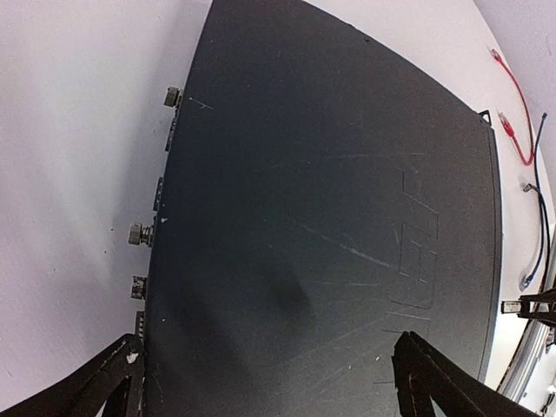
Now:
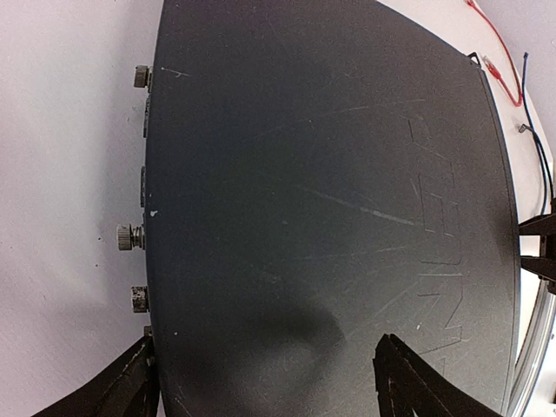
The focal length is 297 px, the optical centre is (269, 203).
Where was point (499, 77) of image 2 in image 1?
[512, 135]
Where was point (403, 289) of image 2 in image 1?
[368, 322]
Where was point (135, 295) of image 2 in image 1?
[134, 283]
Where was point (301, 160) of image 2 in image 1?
[295, 195]
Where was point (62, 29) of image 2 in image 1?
[108, 34]
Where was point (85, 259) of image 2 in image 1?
[96, 244]
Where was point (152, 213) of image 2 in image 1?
[163, 219]
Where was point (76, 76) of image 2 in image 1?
[114, 82]
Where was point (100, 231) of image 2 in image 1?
[113, 223]
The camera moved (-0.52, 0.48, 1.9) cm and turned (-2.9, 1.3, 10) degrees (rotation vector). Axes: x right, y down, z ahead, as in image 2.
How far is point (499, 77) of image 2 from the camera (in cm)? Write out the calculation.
Match in image 1: (512, 135)
Lens distortion: too large to triangulate
Estimated depth: about 34.5 cm
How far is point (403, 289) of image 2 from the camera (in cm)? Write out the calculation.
Match in image 1: (368, 322)
Lens distortion: too large to triangulate
Estimated depth: about 12.5 cm
